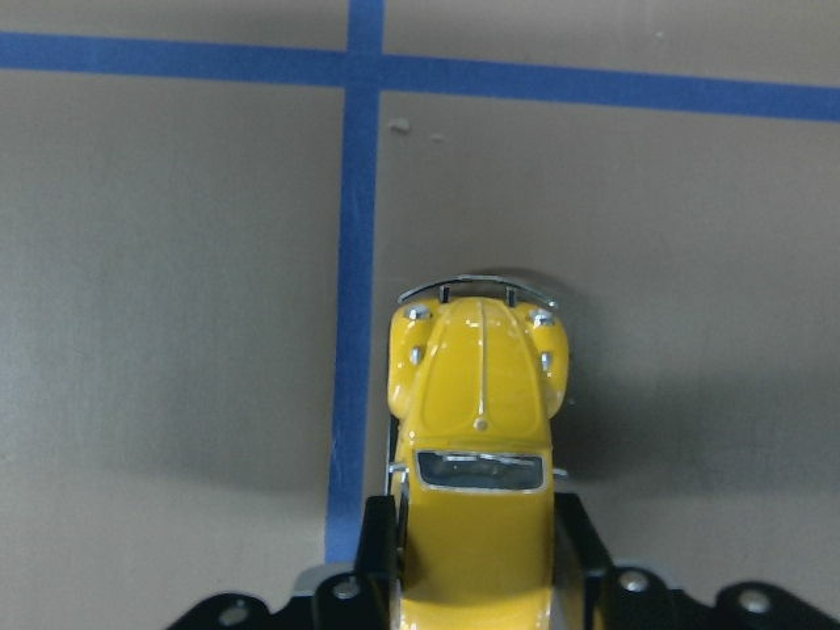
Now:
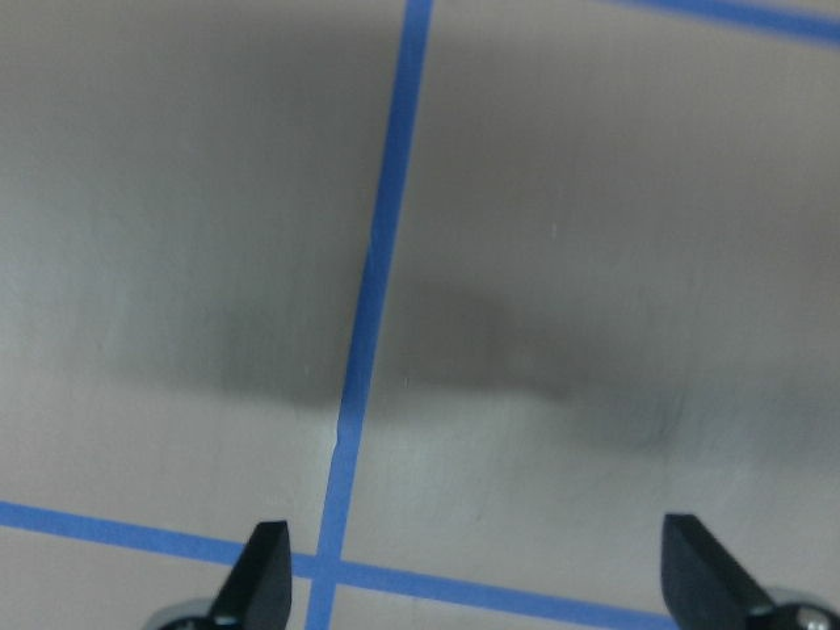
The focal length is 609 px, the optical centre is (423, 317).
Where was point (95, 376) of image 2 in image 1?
out of view
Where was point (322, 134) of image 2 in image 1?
[252, 313]
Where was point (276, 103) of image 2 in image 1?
[186, 280]
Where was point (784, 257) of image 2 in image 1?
out of view
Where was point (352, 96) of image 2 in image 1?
[285, 259]
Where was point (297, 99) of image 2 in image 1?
[213, 272]
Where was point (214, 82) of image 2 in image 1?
[102, 264]
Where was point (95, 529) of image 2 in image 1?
out of view
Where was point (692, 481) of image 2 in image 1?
out of view
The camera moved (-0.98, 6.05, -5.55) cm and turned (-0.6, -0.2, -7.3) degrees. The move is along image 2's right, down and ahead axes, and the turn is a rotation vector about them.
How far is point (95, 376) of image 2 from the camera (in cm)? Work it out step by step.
In image 1: out of view, so can't triangulate
Depth ≈ 23.9 cm
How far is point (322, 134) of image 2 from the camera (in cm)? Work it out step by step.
In image 1: (252, 313)
Lens distortion: small
With the camera's turn undone = (252, 313) rotated by (0.6, 0.2, 7.3) degrees = (257, 285)
Disparity in y = 285 - 134 = 151 px
Pixels from centre = 285 - 317 = -32 px
Depth = (focal length * move down - pixels from centre * move ahead) / disparity = (609 * 6.05 - (-32) * (-5.55)) / 151 = (3684.45 - 177.6) / 151 = 3506.85 / 151 = 23.2 cm
